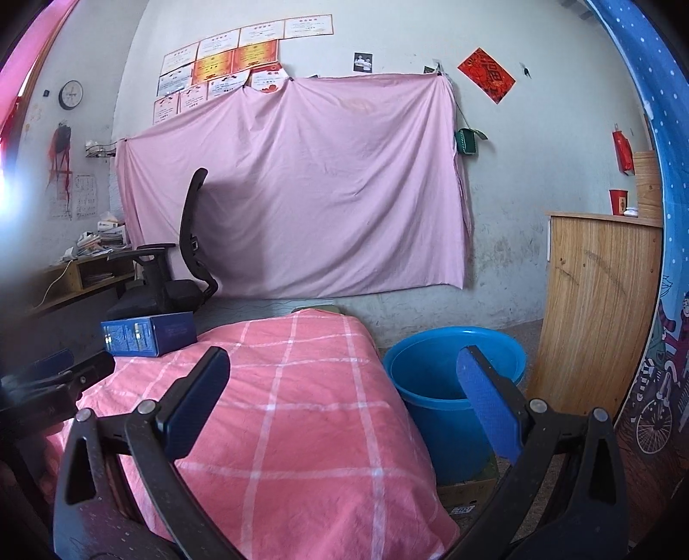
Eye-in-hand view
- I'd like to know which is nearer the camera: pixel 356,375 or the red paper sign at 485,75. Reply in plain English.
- Pixel 356,375 is closer.
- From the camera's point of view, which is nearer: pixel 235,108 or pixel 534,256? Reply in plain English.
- Pixel 235,108, by the look of it.
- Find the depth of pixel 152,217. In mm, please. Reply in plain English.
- Approximately 1154 mm.
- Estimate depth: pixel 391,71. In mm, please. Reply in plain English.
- Approximately 1072 mm.
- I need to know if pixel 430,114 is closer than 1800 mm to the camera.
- Yes.
